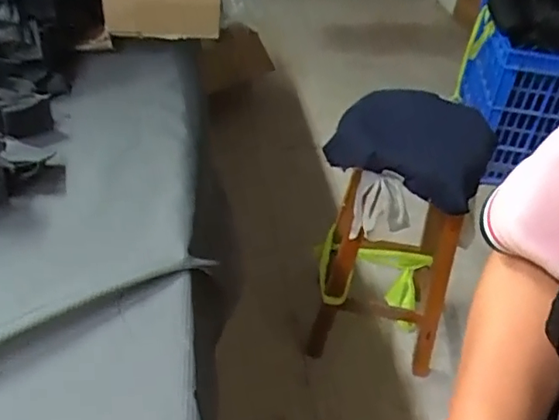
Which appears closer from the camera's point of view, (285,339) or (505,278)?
(505,278)

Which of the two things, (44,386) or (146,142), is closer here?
(44,386)

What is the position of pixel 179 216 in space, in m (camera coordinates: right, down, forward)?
(-0.101, 0.007, 0.572)

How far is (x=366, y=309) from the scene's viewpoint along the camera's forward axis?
51.23 inches

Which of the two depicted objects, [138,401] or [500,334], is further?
[138,401]

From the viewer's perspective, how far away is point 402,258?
1.404m

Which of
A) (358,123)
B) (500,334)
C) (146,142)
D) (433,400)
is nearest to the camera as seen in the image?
(500,334)

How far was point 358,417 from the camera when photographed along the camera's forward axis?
1.330m

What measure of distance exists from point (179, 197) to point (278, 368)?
0.883m

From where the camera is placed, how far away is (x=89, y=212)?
24.35 inches

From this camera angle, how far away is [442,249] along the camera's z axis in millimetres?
1132

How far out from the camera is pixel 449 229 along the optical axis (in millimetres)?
1098

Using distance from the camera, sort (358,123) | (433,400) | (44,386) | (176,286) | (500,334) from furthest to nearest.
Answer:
(433,400) → (358,123) → (176,286) → (44,386) → (500,334)

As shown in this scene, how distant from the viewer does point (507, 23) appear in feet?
5.140

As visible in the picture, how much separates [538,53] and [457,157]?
29.35 inches

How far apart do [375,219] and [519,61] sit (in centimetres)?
80.0

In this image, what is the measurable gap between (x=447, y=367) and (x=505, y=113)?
31.50 inches

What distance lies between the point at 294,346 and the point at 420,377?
314 mm

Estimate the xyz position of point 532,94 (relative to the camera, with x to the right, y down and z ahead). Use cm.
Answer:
(74.8, -34.3, 167.6)

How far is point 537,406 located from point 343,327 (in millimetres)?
1070

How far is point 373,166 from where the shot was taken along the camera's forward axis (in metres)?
0.983

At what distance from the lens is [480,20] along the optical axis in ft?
5.778

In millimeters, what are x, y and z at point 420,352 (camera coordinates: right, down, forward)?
(336, 340, 1355)
